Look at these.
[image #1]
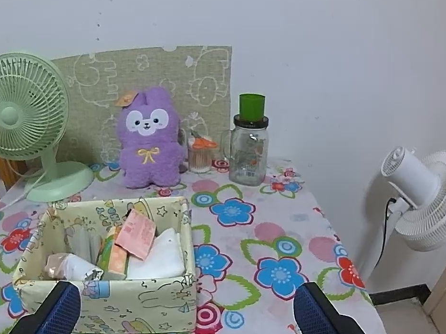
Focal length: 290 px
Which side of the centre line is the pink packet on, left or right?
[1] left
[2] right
1
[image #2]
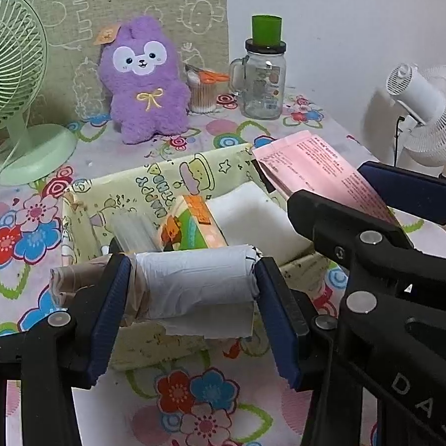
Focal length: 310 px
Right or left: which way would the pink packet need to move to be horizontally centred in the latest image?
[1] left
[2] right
1
